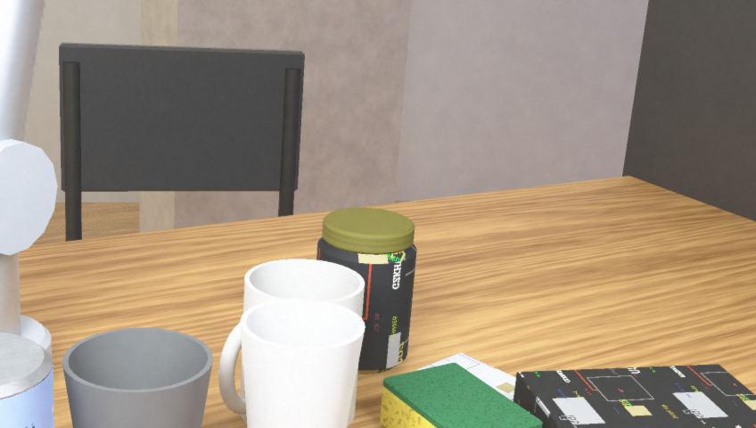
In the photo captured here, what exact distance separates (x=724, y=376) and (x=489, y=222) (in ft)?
1.46

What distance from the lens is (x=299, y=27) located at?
2921 millimetres

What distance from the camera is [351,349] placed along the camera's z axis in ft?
1.88

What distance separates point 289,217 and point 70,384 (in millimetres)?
584

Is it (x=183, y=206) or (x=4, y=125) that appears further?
(x=183, y=206)

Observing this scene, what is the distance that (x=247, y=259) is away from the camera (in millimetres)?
986

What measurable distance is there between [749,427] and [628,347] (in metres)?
0.19

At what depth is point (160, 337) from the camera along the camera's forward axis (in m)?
0.60

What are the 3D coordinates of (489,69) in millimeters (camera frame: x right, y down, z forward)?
(418, -541, 3909)

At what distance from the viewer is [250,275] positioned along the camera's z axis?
2.251ft

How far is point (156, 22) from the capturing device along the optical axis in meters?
2.85

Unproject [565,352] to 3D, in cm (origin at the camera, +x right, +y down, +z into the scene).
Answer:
(15.0, 11.1, 83.8)

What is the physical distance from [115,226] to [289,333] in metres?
2.96

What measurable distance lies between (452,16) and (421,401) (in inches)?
128.36

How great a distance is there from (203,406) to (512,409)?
0.20 m

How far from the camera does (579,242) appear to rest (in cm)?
110.9

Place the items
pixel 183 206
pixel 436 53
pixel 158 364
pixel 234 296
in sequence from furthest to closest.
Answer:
pixel 436 53 → pixel 183 206 → pixel 234 296 → pixel 158 364

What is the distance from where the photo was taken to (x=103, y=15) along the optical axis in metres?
3.50

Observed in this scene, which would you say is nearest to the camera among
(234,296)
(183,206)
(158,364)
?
(158,364)

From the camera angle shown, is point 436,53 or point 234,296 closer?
point 234,296

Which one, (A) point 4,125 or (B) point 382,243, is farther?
(B) point 382,243

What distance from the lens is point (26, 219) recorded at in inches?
26.40

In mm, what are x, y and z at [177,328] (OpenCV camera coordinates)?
(-158, 90, 826)
